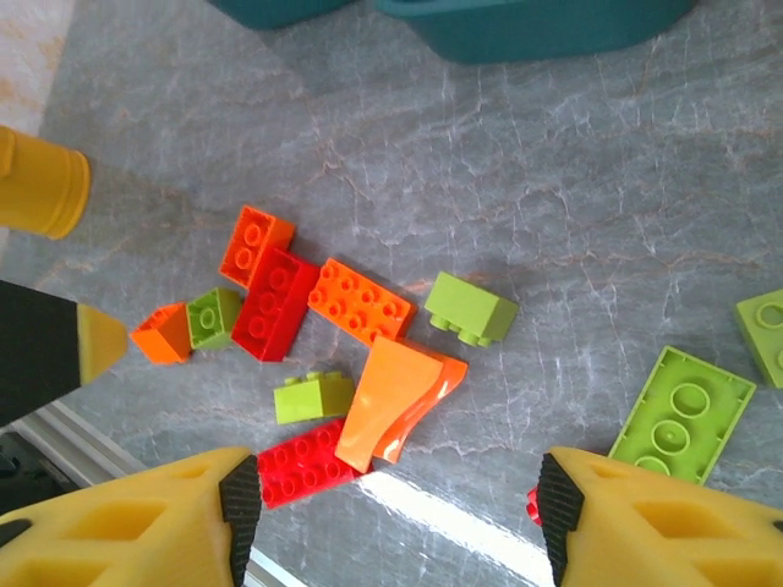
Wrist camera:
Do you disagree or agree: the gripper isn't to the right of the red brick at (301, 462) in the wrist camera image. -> Disagree.
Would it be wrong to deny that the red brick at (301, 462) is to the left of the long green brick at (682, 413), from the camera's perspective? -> Yes.
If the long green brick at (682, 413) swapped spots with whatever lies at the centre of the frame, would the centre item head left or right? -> Right.
